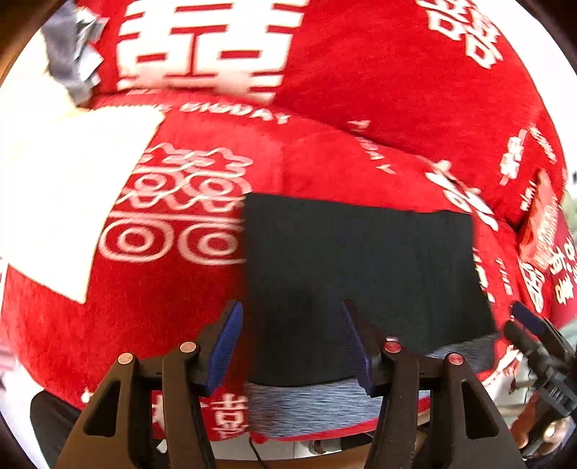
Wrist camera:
farther one between the red sofa cover at pixel (180, 310) and the spot at pixel (178, 87)	spot at pixel (178, 87)
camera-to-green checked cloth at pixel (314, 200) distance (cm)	green checked cloth not found
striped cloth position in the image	can't see any striped cloth
